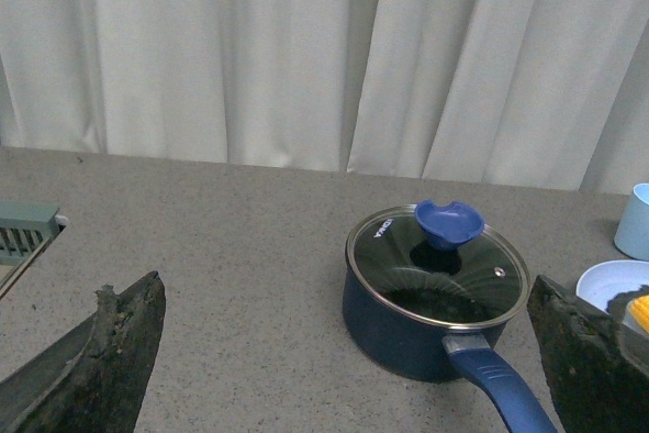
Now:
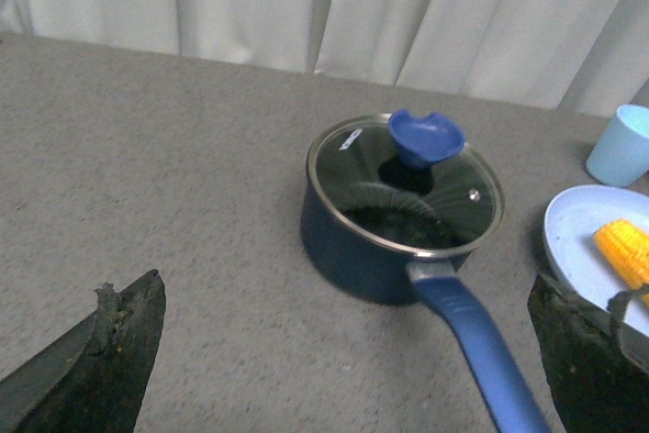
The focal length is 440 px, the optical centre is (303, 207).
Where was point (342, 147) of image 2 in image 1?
[375, 236]
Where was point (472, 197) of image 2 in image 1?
[498, 274]
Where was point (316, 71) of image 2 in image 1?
[348, 170]
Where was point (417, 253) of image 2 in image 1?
[451, 326]
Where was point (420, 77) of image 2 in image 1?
[443, 170]
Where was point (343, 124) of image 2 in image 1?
[375, 216]
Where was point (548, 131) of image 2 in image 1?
[572, 211]
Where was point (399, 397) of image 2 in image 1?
out of view
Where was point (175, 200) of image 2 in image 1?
[229, 289]
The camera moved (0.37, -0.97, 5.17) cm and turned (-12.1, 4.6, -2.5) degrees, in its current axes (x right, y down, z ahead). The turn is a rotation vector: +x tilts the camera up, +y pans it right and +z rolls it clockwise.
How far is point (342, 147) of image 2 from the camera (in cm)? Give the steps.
In image 1: (375, 236)
Lens distortion: small
Corrected for the turn = (375, 236) rotated by (12.1, -4.6, 2.5) degrees = (340, 145)
Parallax in x = 340 − 342 = -2 px, too small to triangulate
Depth by eye ≈ 39.4 cm
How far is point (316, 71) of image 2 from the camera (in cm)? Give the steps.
In image 1: (348, 170)
Lens distortion: small
Corrected for the turn = (348, 170) rotated by (12.1, -4.6, 2.5) degrees = (317, 75)
Parallax in y = 75 − 71 = 4 px, too small to triangulate
Depth by eye ≈ 64.3 cm
